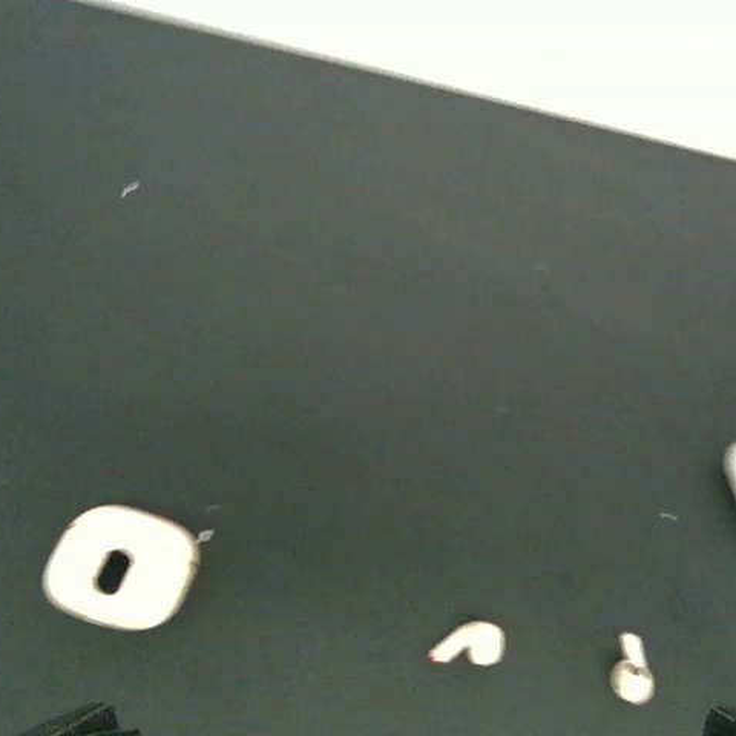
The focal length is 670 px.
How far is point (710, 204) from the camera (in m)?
0.558
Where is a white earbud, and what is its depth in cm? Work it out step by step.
Location: (476, 637)
Endpoints: (442, 639), (503, 645)
Size in the image = sqrt((503 - 442)^2 + (645 - 639)^2) = 61 px
Physical size: about 2.8 cm
Distance from the camera = focal length * physical size / size in the image = 670 * 2.8 / 61 = 30.8 cm
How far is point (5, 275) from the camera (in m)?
0.352
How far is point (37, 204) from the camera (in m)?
0.382
